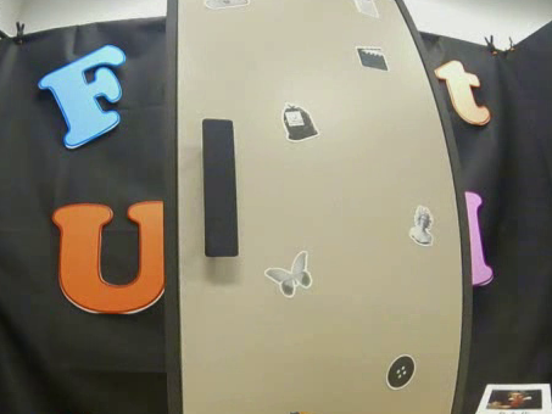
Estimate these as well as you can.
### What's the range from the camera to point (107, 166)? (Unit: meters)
~0.907m

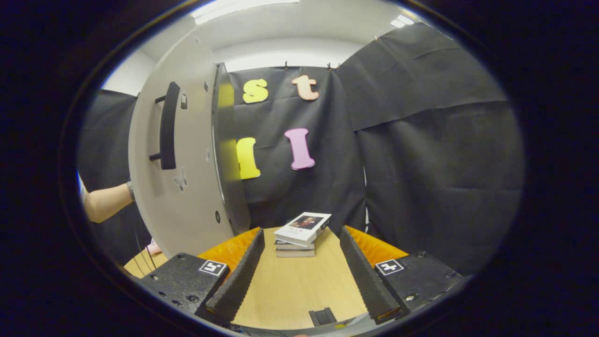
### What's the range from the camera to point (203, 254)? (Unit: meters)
~0.079m

